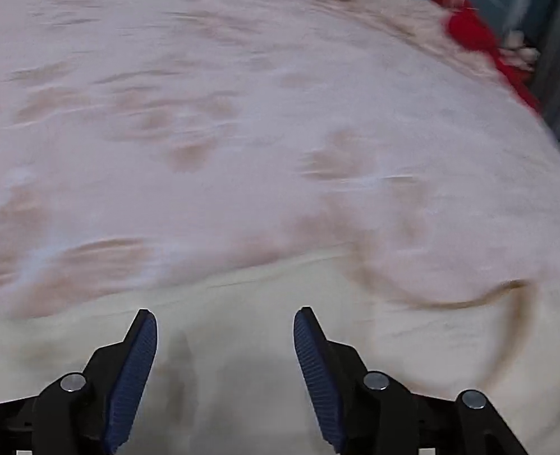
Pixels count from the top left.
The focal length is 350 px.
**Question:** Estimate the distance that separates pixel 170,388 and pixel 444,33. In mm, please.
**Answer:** Roughly 1259 mm in a straight line.

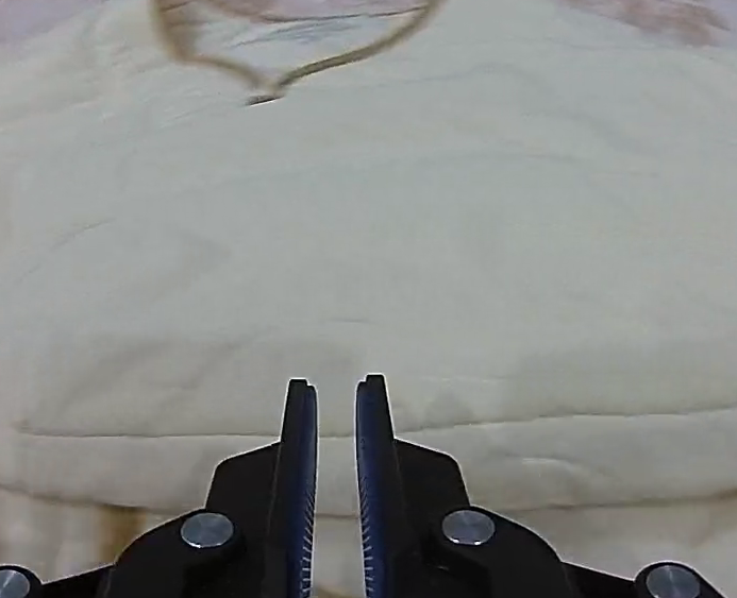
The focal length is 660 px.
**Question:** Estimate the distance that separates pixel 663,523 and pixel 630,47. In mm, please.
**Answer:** Roughly 219 mm in a straight line.

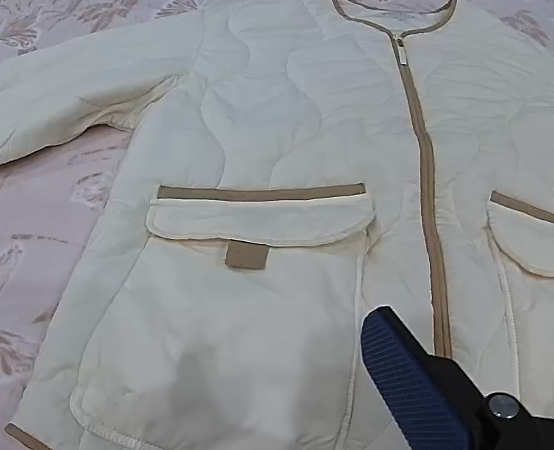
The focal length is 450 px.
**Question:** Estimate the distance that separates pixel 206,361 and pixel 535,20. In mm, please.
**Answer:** Roughly 684 mm in a straight line.

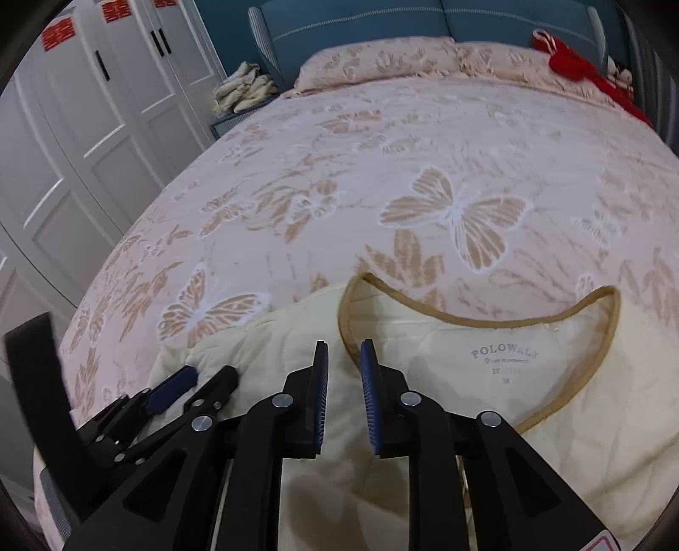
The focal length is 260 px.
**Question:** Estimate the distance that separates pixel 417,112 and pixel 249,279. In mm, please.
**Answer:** Roughly 450 mm in a straight line.

